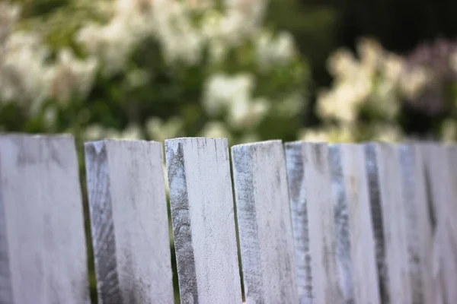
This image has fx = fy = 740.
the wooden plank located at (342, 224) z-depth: 1.2 m
